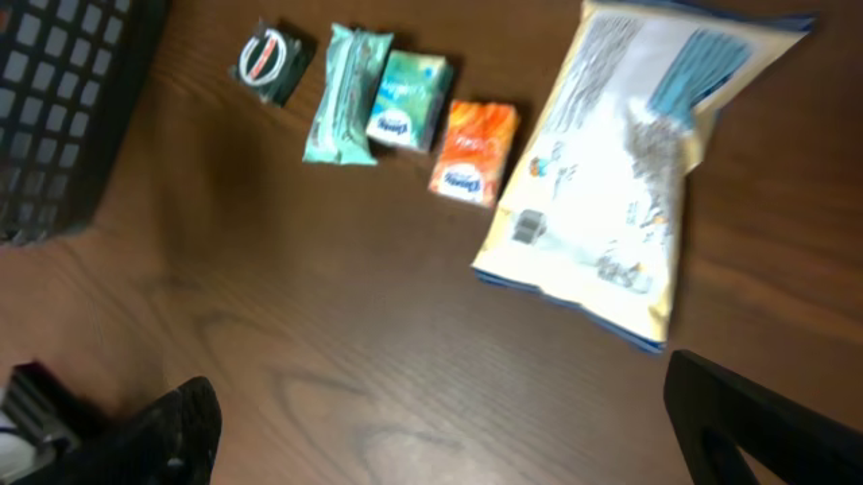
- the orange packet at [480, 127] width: 4.8 cm
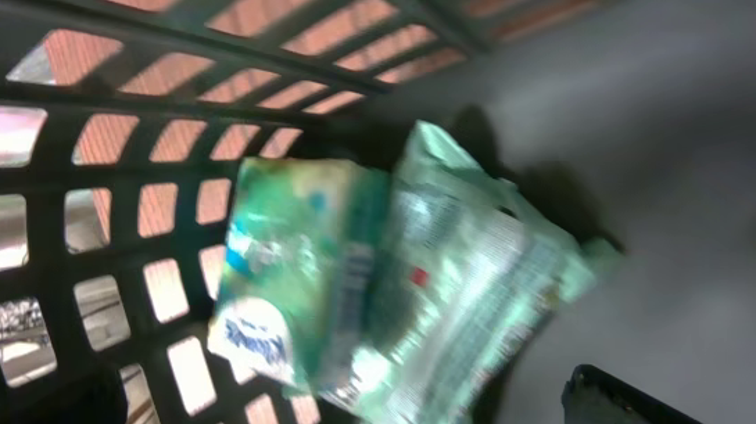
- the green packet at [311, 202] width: 4.9 cm
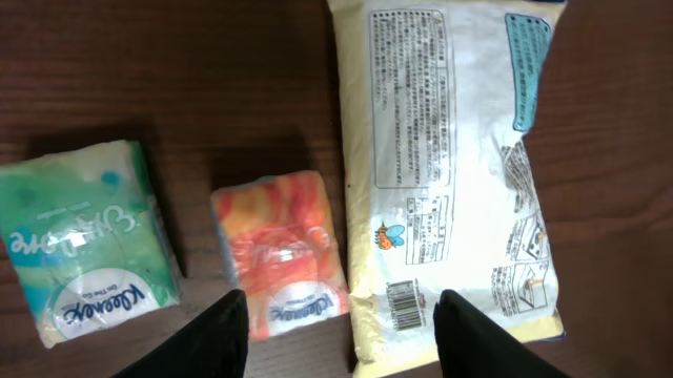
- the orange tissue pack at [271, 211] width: 5.0 cm
